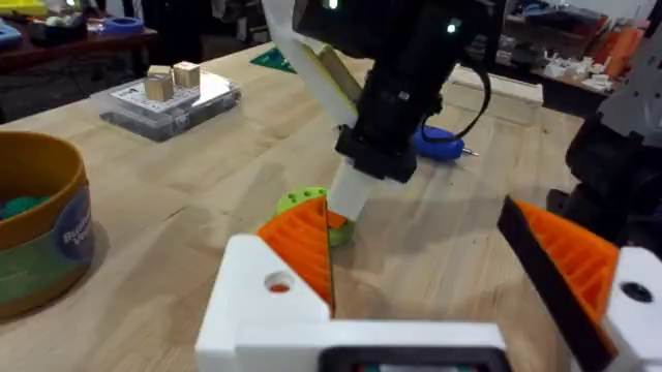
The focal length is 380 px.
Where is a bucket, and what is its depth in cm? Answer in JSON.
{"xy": [37, 231], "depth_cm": 26.6}
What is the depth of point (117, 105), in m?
0.552
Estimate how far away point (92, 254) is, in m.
0.345
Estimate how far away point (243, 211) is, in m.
0.419
